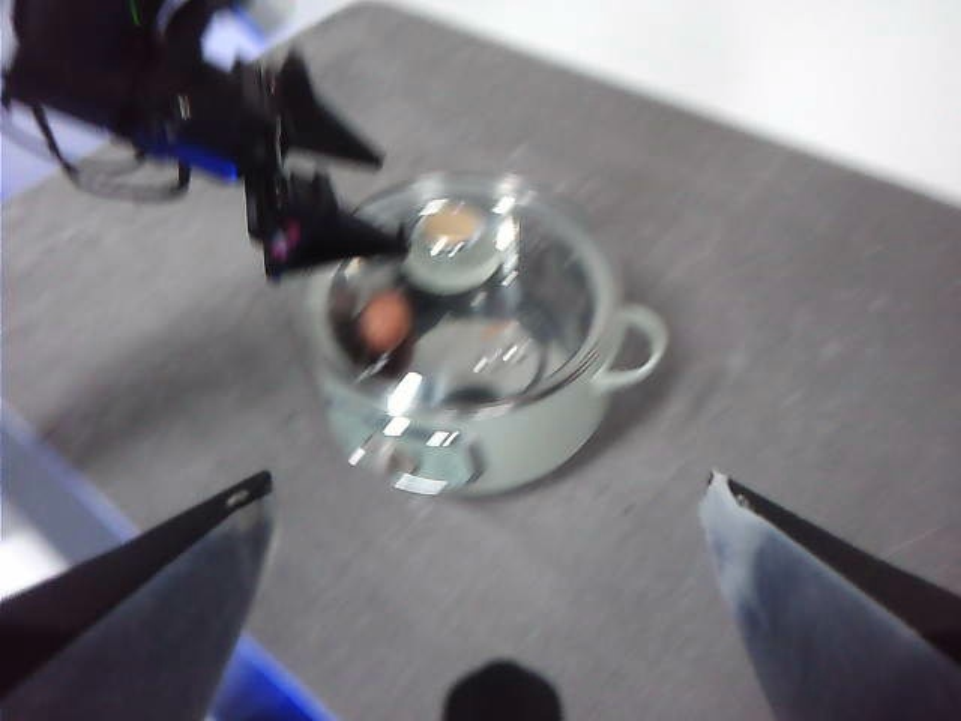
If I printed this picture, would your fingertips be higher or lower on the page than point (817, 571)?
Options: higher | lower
higher
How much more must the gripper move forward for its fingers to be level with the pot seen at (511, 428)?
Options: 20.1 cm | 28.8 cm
28.8 cm
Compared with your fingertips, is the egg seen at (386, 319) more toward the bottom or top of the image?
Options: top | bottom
top
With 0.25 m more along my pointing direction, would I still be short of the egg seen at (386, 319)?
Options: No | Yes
Yes
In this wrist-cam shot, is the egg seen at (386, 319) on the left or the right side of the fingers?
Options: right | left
left
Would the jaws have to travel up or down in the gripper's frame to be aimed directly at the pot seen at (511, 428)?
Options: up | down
down
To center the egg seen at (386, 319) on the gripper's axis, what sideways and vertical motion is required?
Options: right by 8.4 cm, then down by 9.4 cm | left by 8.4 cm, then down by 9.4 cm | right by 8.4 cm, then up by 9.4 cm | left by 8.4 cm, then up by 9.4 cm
left by 8.4 cm, then down by 9.4 cm
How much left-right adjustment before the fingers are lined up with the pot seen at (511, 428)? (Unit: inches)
right by 0.5 in
